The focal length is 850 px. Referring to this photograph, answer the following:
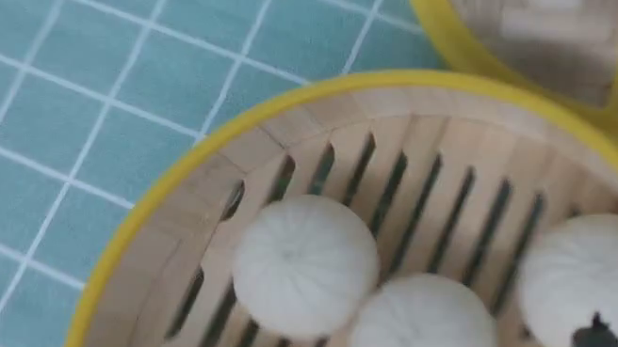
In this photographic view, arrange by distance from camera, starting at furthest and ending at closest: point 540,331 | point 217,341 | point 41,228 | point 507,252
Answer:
point 41,228 → point 217,341 → point 507,252 → point 540,331

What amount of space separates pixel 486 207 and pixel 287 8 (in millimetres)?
141

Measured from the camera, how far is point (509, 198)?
12.45 inches

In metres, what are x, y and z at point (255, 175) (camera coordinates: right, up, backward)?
(-0.021, -0.001, -0.342)

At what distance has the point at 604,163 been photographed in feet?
0.926

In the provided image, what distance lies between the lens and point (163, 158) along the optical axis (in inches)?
15.64

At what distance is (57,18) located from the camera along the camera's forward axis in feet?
1.428

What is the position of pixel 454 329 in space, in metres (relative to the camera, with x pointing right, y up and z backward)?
(0.048, -0.052, -0.280)

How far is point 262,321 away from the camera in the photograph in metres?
0.304

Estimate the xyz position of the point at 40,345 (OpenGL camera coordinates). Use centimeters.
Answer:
(-11.5, -7.5, -39.2)

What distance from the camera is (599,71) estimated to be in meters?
0.322

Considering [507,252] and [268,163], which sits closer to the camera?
[507,252]

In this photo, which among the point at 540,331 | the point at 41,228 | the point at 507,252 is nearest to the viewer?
the point at 540,331

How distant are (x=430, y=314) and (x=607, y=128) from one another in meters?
0.106

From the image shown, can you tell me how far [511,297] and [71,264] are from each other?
0.200 meters

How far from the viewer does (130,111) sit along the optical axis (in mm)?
409

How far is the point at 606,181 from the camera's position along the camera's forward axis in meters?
0.296

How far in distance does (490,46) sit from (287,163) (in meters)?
0.094

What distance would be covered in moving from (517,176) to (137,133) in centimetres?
18.1

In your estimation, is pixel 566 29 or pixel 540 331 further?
pixel 566 29

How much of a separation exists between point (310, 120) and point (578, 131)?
4.03 inches

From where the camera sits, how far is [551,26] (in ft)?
1.086
